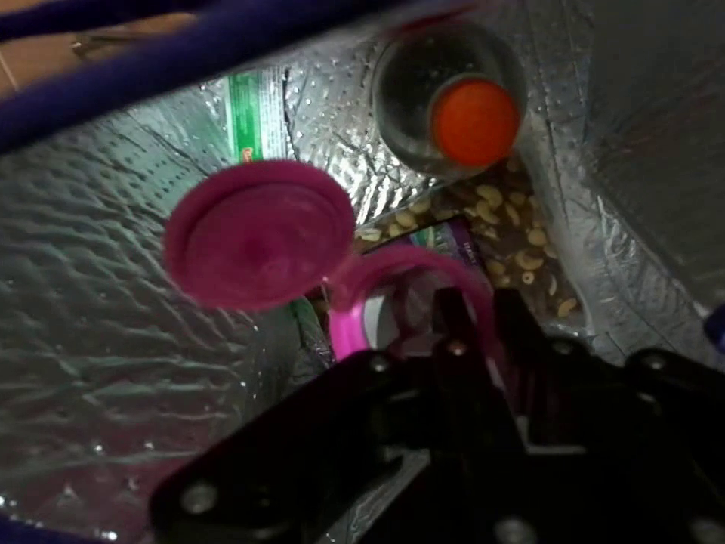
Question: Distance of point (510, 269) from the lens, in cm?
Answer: 38.6 cm

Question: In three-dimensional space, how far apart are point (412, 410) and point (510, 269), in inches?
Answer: 11.2 in

